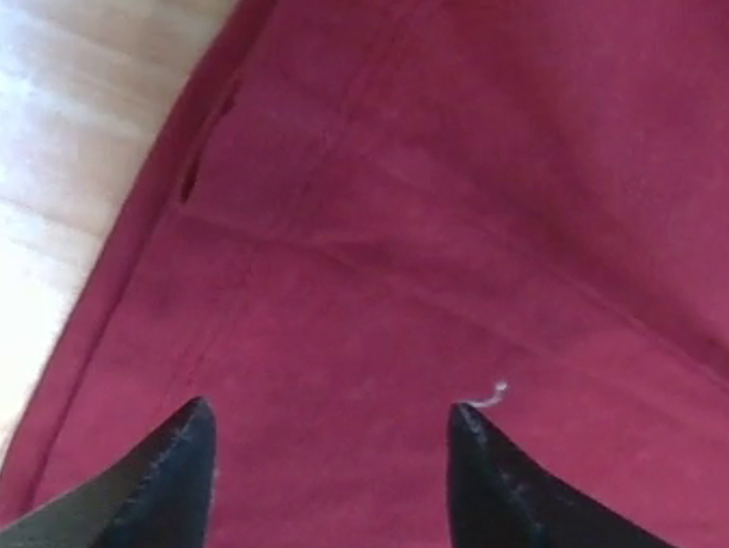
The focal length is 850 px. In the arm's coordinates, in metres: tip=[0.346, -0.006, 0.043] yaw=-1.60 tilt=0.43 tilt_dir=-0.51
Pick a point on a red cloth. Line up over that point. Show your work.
Red cloth: pixel (611, 109)
Spot straight below the gripper: (295, 332)
Offset right in the image: about 0.064 m
Offset up in the image: about 0.046 m
Image right, in the arm's axes = (cos(yaw), sin(yaw)) = (cos(-1.60), sin(-1.60)) = (-0.029, -1.000)
Image up, in the arm's axes = (-sin(yaw), cos(yaw)) = (1.000, -0.029)
Move = offset right * image right + offset up * image up = 0.064 * (-0.029, -1.000) + 0.046 * (1.000, -0.029) = (0.044, -0.065) m
Target = tip + move = (0.346, -0.006) + (0.044, -0.065) = (0.390, -0.071) m
Length of the move = sqrt(0.044^2 + (-0.065)^2) = 0.078 m
Lined up already (within 0.02 m)? 0.078 >= 0.02, so no
